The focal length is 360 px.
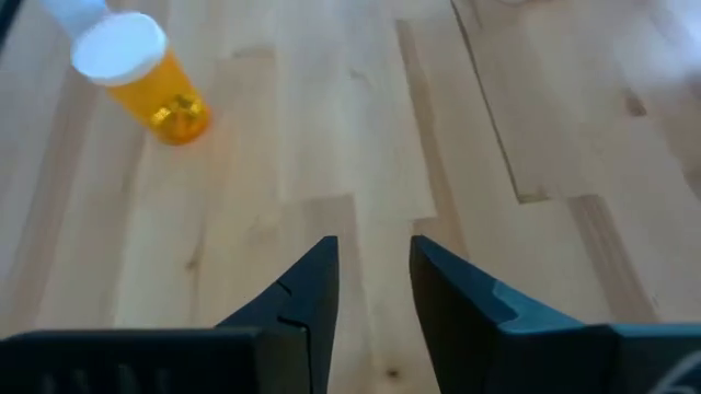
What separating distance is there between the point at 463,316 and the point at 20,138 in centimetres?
31.7

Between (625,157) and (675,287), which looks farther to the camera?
(625,157)

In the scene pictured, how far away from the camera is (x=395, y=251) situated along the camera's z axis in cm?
18.7

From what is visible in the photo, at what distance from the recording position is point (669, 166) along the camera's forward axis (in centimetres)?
19.0

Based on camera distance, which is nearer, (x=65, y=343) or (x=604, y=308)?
(x=65, y=343)

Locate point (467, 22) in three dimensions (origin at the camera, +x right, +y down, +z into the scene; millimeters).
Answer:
(80, -124, 250)

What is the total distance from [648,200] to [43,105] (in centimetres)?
39.3

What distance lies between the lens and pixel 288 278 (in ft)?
0.25

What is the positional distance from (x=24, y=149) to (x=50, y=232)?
2.99 inches

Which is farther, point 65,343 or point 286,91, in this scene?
point 286,91

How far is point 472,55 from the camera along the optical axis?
0.24 m

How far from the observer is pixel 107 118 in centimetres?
24.7

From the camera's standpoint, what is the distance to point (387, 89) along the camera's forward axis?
23.2 centimetres

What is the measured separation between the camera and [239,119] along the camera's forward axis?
0.23 metres

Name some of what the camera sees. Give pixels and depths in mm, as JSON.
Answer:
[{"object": "orange bottle", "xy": [145, 79], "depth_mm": 181}]

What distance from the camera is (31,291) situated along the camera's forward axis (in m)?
0.20

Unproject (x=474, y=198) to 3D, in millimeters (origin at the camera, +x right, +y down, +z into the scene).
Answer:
(66, 0, 194)

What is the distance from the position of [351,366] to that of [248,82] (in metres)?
0.19
